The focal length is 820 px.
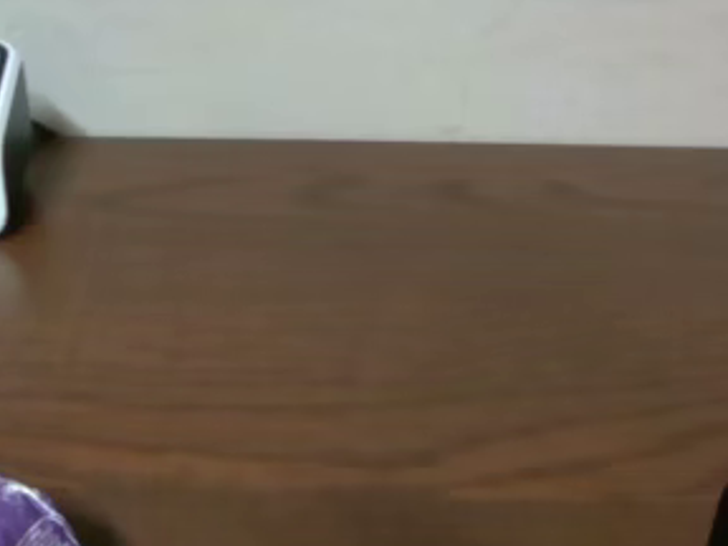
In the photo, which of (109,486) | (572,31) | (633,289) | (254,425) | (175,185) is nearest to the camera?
(109,486)

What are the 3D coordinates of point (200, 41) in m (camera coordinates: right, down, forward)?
(-0.115, -0.162, 0.564)

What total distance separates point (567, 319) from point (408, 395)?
105 mm

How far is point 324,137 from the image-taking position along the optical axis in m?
0.608

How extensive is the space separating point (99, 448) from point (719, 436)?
0.842 feet

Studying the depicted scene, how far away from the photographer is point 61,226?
478mm

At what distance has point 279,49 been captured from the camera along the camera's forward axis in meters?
0.571

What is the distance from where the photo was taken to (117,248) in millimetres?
459

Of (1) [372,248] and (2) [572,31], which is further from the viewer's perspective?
(2) [572,31]

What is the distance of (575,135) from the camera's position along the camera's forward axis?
61.9 cm

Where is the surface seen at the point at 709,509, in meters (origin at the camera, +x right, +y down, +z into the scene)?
(0.129, 0.089, 0.322)

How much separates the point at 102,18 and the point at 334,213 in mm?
218

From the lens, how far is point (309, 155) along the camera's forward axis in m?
0.581

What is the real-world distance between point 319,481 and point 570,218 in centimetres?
27.1

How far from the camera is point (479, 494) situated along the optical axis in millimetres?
321

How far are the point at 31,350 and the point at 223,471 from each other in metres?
0.124

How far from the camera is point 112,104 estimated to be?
584 millimetres

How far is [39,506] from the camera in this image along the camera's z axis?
232mm

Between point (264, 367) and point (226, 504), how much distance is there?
0.274ft

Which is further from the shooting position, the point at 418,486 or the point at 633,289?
the point at 633,289

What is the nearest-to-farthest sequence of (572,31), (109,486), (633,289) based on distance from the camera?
(109,486) → (633,289) → (572,31)

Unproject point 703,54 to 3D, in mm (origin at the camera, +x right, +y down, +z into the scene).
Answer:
(233, -152, 593)
